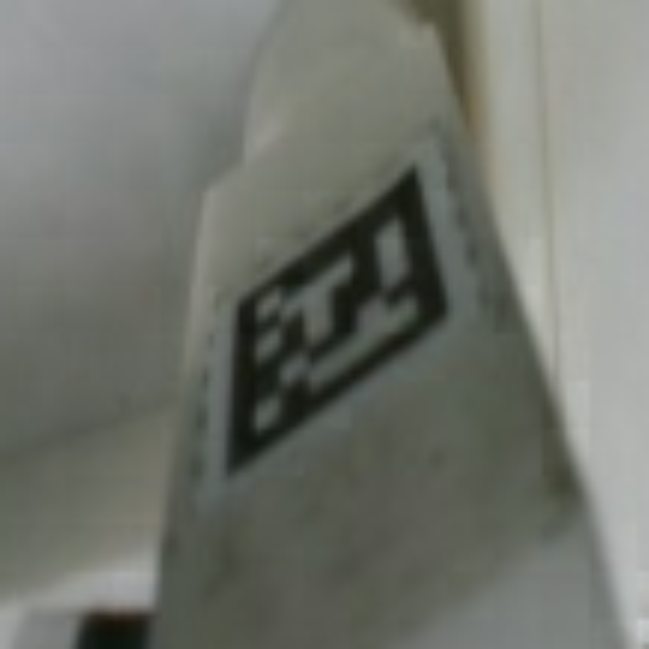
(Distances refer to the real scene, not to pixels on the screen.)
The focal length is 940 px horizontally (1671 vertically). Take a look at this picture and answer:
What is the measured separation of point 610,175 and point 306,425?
6.7 centimetres

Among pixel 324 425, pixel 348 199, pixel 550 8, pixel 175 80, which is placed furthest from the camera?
pixel 175 80

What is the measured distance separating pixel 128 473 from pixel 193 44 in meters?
0.039

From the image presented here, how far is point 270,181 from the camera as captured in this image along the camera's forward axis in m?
0.112

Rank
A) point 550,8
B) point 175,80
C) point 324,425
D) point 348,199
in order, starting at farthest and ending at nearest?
point 175,80
point 550,8
point 348,199
point 324,425

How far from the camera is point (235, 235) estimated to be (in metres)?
0.108

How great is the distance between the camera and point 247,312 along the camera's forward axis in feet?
0.311

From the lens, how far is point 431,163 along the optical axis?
0.094 metres

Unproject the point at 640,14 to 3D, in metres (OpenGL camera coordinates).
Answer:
(0.042, 0.023, -0.122)

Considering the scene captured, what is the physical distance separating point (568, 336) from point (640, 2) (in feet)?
0.092

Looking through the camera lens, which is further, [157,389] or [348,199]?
[157,389]

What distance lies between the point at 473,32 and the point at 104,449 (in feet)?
0.231

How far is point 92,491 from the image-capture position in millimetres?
149

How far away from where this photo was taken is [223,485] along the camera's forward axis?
0.253 ft

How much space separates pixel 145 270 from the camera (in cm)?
15.4

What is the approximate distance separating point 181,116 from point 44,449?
0.040 meters

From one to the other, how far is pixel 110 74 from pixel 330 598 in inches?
3.74

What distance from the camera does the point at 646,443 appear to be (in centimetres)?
13.7

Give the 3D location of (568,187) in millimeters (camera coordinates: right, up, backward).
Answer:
(33, 11, -127)

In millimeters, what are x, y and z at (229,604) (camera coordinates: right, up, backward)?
(-7, -11, -69)

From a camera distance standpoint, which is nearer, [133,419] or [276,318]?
[276,318]

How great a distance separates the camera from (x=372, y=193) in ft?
0.317

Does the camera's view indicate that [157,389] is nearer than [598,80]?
No
